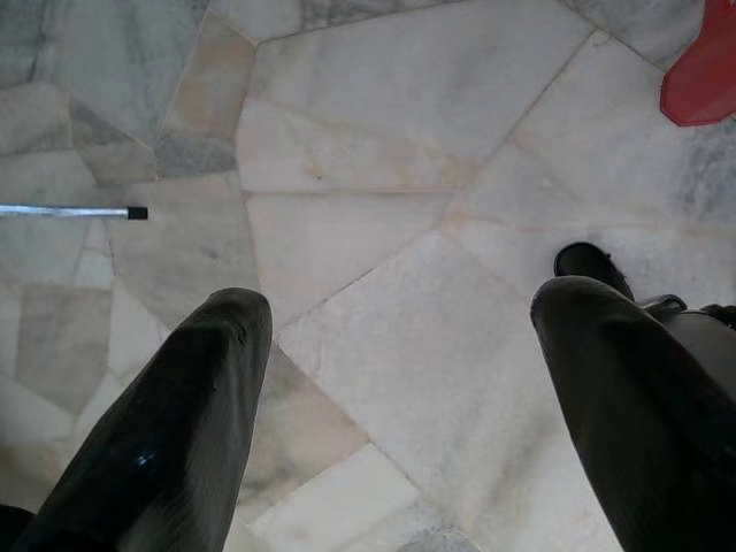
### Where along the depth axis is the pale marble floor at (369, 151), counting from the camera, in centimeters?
I'd estimate 66.8 centimeters.

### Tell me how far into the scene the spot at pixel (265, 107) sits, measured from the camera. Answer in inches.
The depth is 28.0 inches.

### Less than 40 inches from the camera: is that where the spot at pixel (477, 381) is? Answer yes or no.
yes

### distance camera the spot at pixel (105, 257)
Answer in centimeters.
Roughly 86.0 centimeters from the viewpoint.

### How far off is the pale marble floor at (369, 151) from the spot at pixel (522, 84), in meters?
They're about 0.221 meters apart.

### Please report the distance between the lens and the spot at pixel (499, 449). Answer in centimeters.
It's 65.1 centimeters away.

